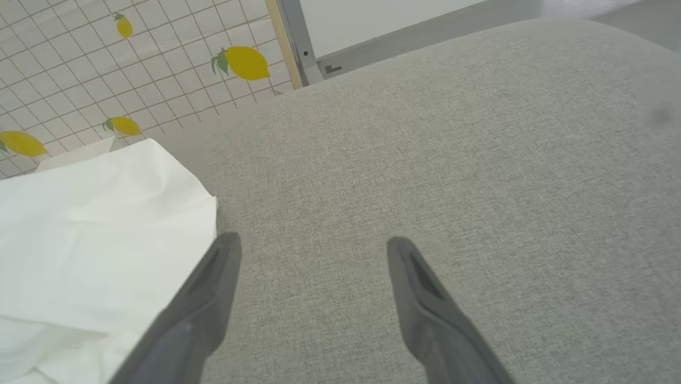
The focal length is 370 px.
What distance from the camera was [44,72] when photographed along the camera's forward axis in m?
0.706

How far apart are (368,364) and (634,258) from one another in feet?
0.451

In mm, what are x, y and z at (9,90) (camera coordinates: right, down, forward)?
(-702, -218, 710)

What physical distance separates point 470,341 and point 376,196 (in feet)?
0.548

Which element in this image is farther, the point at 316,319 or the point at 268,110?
the point at 268,110

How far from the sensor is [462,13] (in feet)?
3.257

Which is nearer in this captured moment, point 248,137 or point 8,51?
point 248,137

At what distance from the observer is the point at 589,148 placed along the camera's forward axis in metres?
0.242

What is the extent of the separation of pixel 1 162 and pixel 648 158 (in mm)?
1159

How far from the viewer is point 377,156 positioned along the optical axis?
0.267 meters

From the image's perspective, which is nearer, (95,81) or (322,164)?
(322,164)

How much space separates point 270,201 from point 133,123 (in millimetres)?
734

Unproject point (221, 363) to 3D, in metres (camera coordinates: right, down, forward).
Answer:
(-0.061, 0.088, 0.181)

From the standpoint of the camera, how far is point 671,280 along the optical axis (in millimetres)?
180

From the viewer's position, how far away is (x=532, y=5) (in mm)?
1014

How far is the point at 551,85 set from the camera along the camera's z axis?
0.967 feet

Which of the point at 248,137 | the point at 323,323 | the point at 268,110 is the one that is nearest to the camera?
the point at 323,323

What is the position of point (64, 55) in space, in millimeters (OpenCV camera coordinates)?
(-556, -278, 695)

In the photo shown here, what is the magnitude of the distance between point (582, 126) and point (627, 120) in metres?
0.028

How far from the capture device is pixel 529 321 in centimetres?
17.4

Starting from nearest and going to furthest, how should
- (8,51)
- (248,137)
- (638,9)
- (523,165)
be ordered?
(523,165) → (248,137) → (8,51) → (638,9)

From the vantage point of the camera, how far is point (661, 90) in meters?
0.275

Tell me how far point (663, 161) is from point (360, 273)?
187 millimetres
